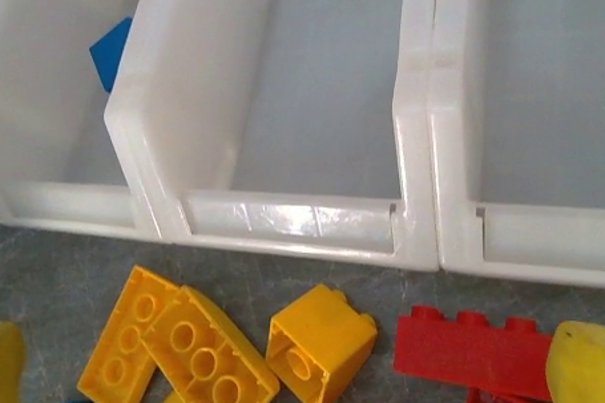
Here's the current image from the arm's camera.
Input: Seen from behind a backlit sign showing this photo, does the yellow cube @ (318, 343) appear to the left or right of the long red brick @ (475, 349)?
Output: right
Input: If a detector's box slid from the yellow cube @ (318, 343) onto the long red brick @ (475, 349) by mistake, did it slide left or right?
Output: right
